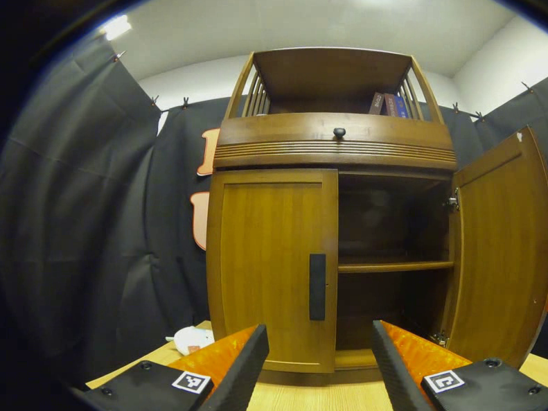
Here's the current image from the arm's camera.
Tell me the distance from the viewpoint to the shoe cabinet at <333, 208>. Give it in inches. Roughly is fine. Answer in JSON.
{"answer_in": 17}
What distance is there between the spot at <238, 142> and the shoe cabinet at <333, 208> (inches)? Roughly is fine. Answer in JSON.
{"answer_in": 11}
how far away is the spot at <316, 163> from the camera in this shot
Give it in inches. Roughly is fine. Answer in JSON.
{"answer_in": 17}
